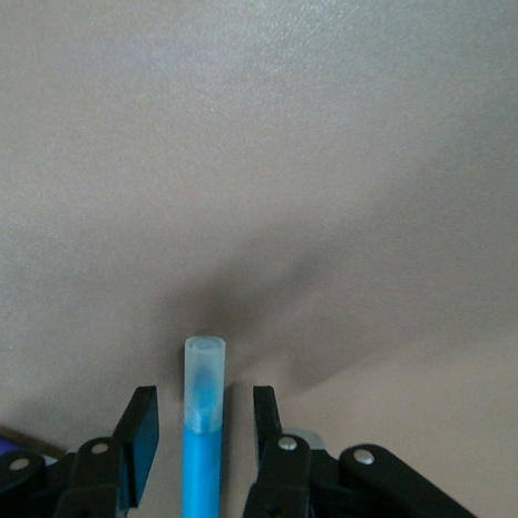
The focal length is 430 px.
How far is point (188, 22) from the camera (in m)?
0.143
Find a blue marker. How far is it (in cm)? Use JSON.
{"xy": [204, 359], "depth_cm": 15.7}
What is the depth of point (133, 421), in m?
0.133
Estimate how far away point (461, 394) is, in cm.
18.1
